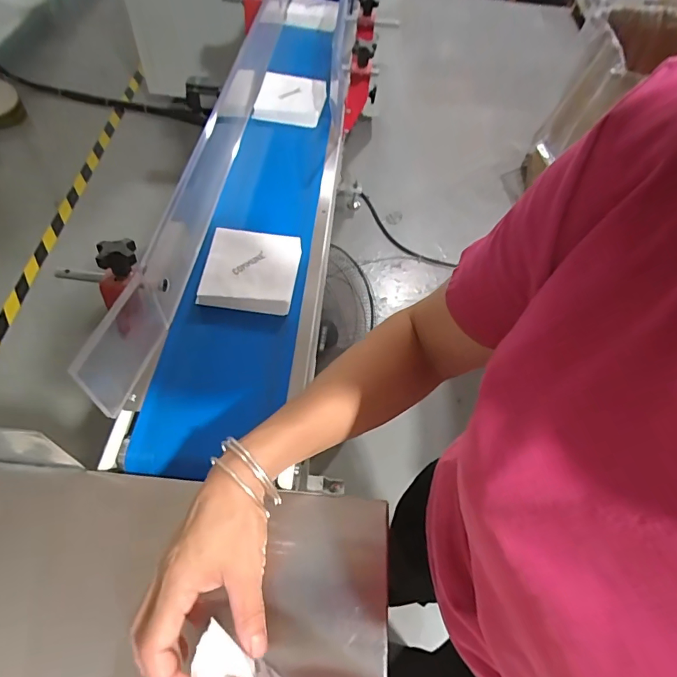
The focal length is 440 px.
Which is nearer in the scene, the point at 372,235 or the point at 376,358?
the point at 376,358

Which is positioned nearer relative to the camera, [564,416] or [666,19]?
[564,416]

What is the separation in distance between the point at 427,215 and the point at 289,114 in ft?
4.360

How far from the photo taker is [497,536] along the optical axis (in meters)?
0.231

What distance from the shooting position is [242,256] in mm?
591

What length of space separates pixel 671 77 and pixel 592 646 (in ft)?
0.827

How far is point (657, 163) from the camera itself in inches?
7.30

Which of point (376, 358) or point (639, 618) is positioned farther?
point (376, 358)

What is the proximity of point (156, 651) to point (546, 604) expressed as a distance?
227mm

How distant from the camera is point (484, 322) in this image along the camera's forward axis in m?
0.316

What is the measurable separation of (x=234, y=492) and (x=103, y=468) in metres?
0.229

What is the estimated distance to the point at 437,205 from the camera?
6.798 ft

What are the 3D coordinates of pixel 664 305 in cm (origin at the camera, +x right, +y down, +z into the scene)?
(13.0, -1.3, 18.0)

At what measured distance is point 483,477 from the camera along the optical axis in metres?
0.237

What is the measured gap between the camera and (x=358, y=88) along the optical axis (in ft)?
2.834

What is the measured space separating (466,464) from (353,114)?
84.1cm

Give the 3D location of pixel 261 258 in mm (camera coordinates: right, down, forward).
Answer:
(-103, -107, 593)

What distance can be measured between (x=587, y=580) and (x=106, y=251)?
1.658ft

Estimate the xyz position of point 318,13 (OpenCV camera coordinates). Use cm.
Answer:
(-4.8, -78.8, 107.7)

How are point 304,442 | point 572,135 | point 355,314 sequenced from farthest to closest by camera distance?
point 572,135, point 355,314, point 304,442

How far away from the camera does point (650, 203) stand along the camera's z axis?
187 mm

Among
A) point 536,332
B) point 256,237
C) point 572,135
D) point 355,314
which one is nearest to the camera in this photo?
point 536,332

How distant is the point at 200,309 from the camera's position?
0.570 meters
